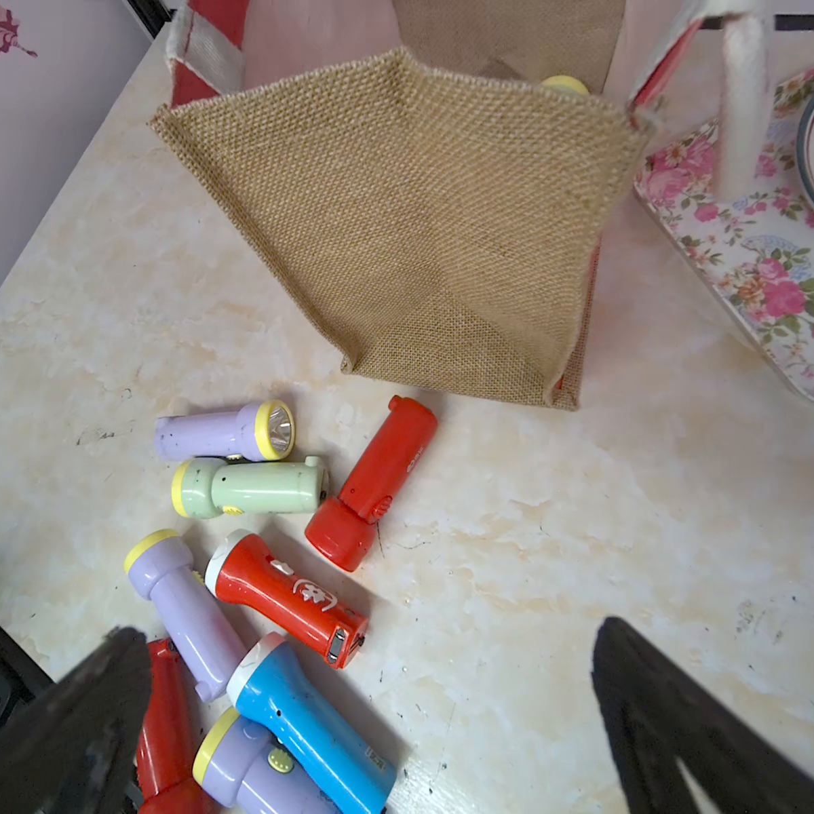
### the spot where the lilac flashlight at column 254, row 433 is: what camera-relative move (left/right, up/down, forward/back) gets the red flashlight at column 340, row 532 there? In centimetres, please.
Left 7.0 cm, up 6.0 cm, forward 4.2 cm.

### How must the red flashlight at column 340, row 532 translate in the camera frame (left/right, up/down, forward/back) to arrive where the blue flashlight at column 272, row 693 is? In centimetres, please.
Left 4.2 cm, down 9.2 cm, back 2.0 cm.

